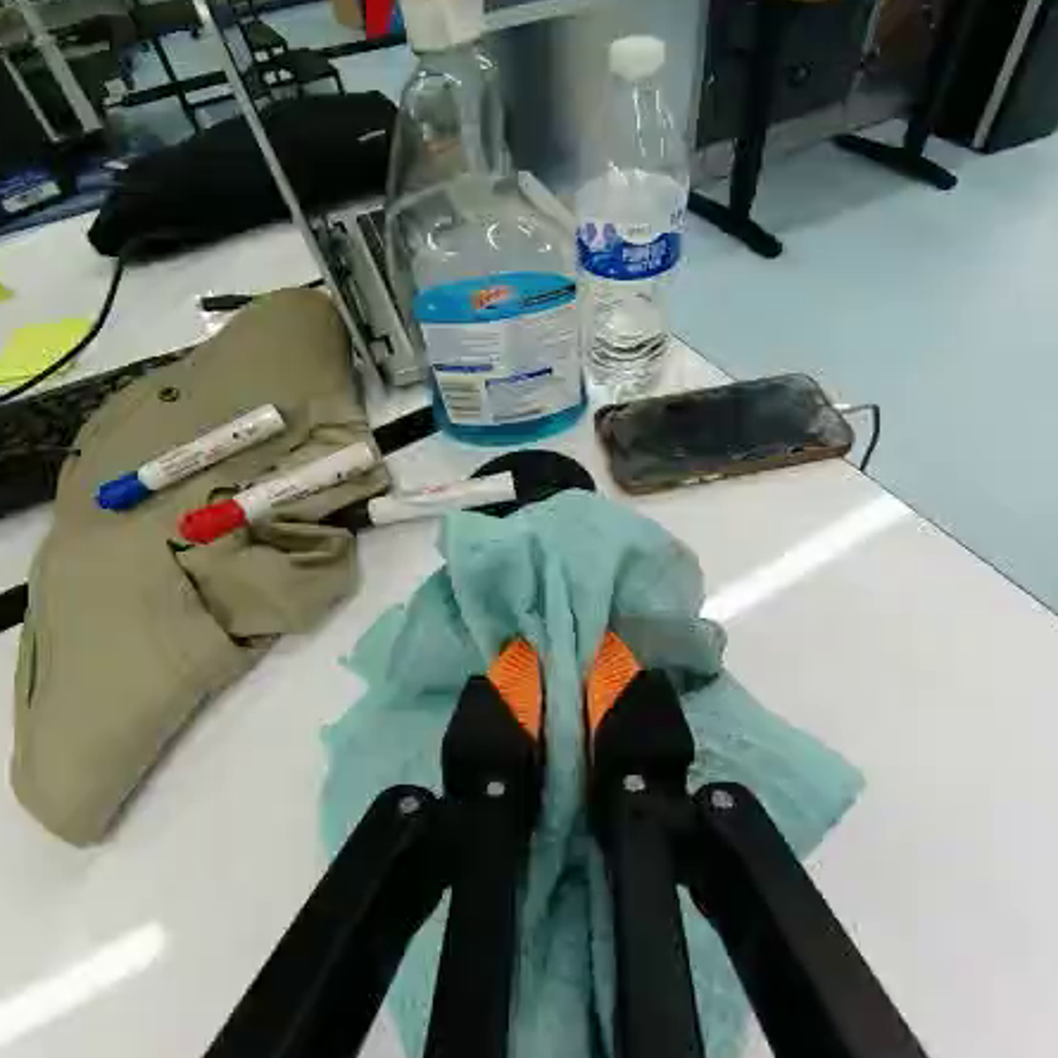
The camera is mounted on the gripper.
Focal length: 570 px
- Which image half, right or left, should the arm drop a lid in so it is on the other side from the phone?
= left
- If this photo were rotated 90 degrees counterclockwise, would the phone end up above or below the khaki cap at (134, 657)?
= above
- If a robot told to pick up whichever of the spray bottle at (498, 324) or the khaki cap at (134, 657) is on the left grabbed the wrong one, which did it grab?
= the spray bottle
